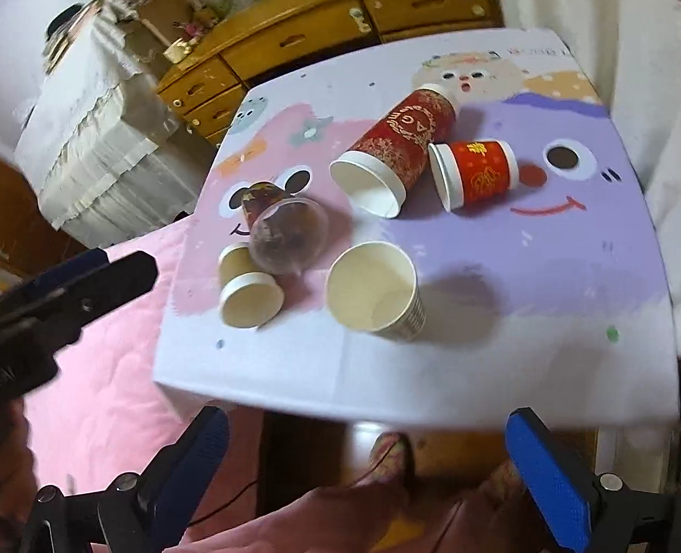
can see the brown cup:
True.
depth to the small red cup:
271 mm.
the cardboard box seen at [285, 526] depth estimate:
Can't see any cardboard box.
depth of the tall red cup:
305 mm.
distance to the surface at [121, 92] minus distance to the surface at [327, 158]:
668 mm.
